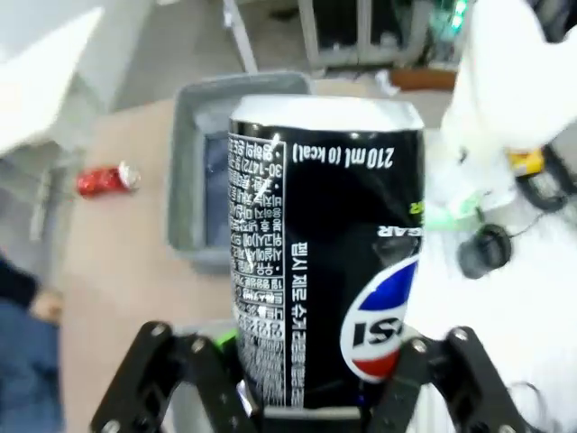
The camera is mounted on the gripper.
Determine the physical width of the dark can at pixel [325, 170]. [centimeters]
5.1 cm
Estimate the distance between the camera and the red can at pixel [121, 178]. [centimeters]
53.3 cm
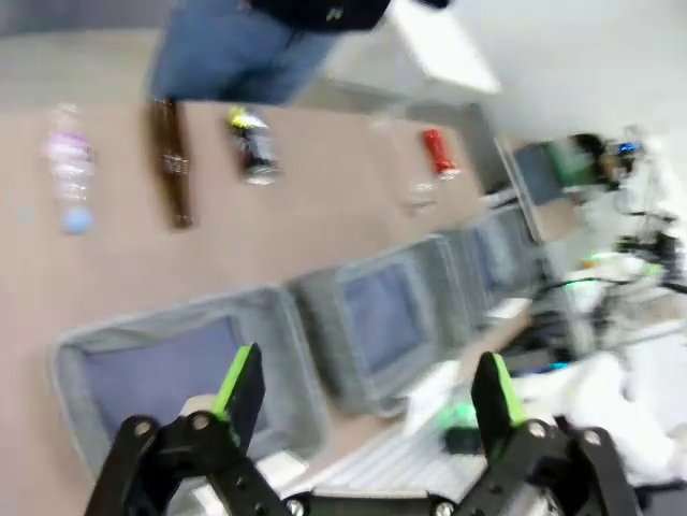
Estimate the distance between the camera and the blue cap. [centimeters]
40.5 cm
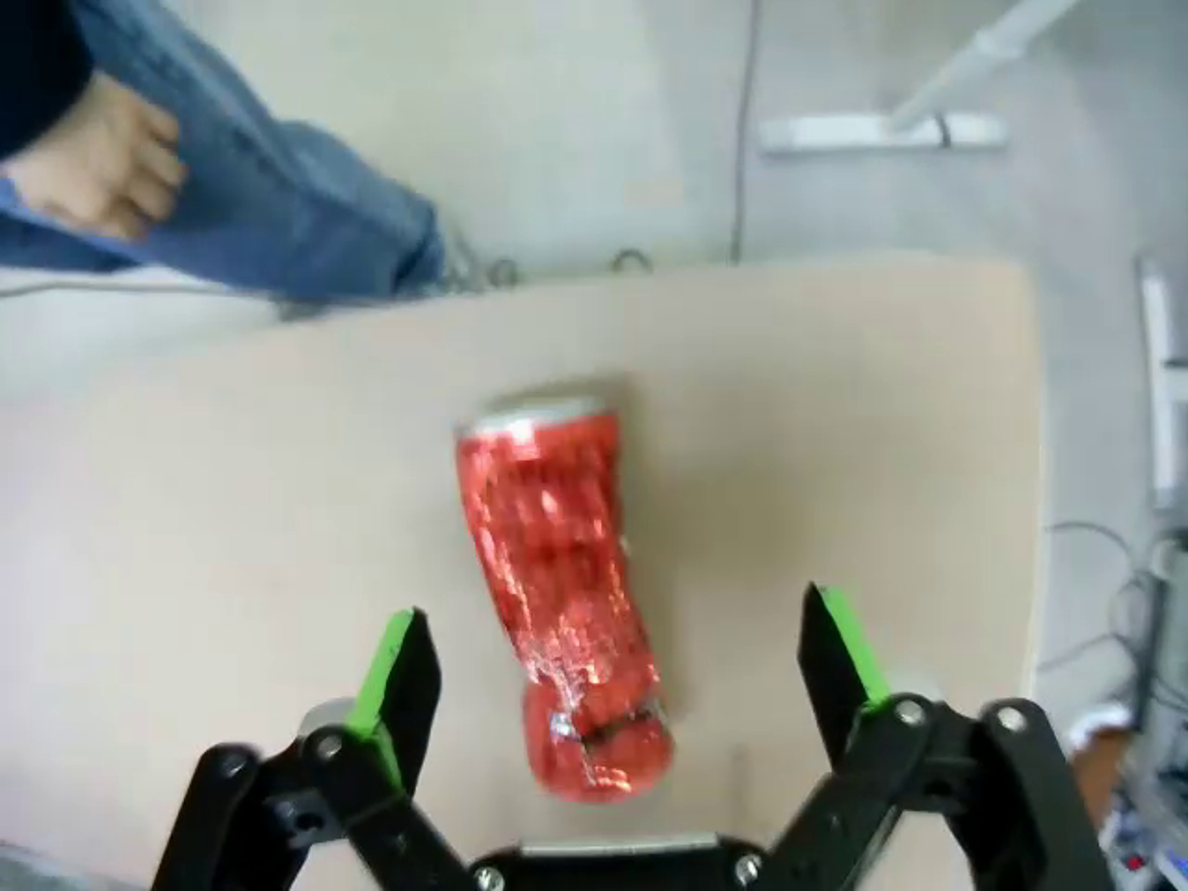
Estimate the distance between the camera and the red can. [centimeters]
18.4 cm
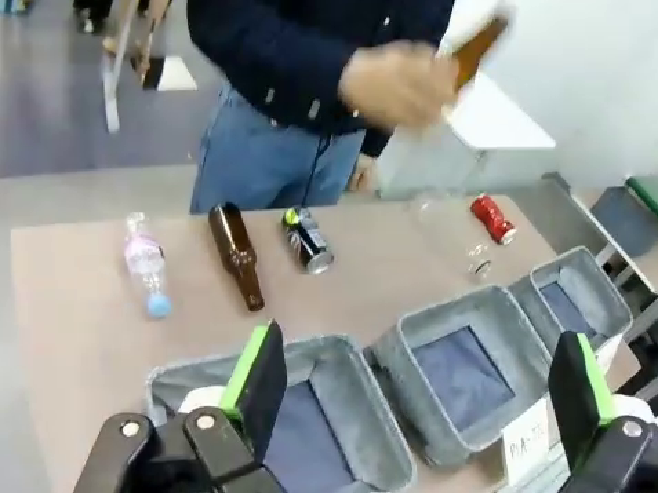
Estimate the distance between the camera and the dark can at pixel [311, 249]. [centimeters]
70.0 cm
